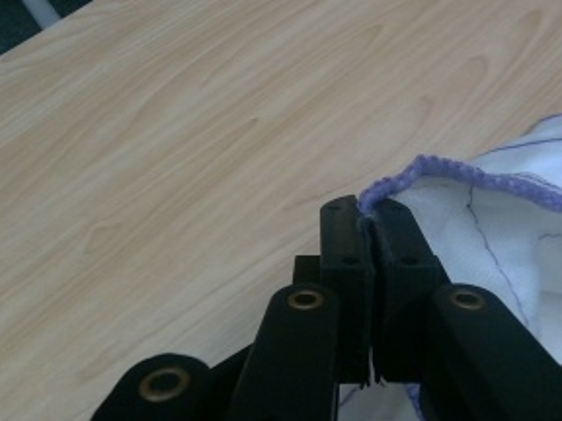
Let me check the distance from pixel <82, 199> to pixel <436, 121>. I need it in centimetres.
About 19.4 centimetres.
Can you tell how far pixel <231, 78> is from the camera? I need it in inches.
About 10.3 inches.
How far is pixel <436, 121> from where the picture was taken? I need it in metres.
About 0.214 metres.
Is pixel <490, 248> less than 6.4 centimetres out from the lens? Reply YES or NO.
NO.
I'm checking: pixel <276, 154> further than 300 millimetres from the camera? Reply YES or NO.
NO.
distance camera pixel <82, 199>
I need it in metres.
About 0.241 metres.
